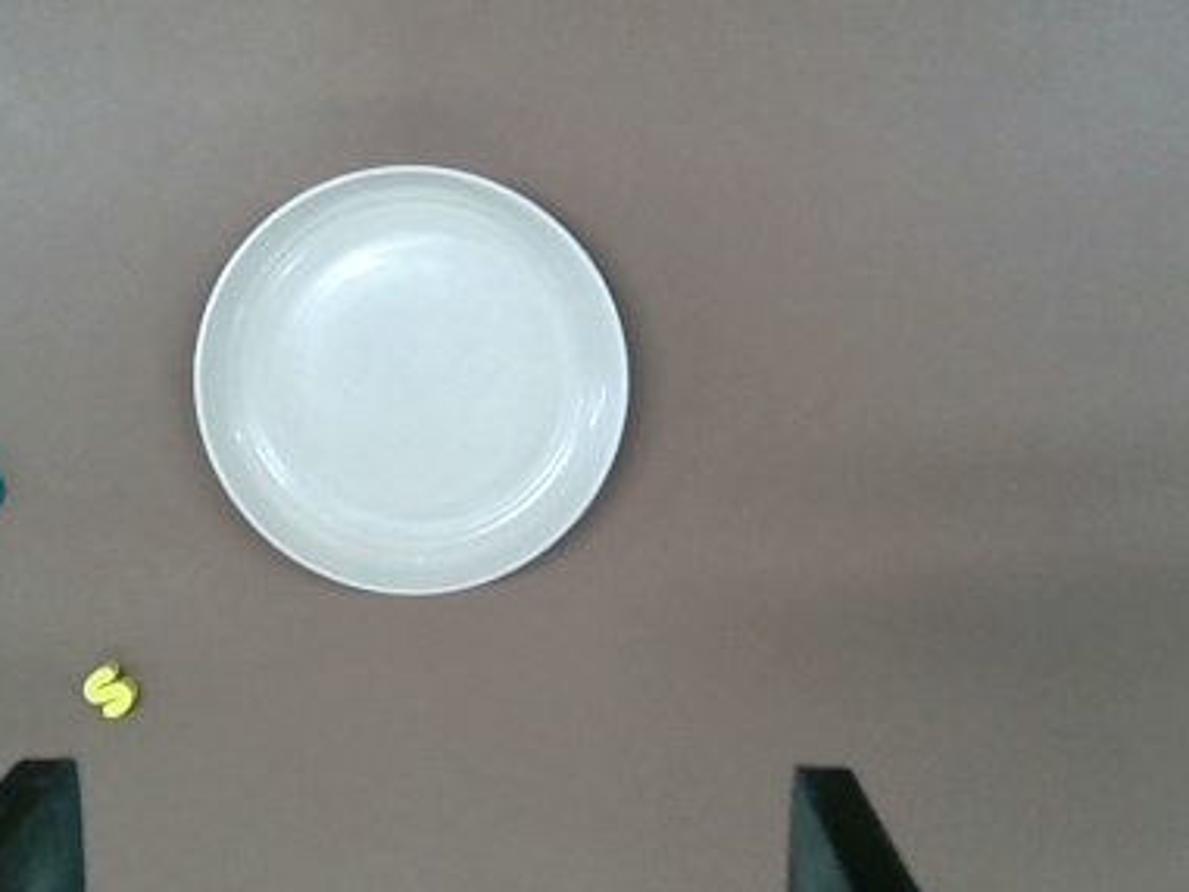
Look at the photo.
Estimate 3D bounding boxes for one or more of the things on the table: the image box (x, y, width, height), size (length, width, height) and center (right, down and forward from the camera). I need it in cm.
- white plate: [193, 165, 434, 428], [19.4, 19.3, 2.1], [-8.5, -3.0, 56.4] cm

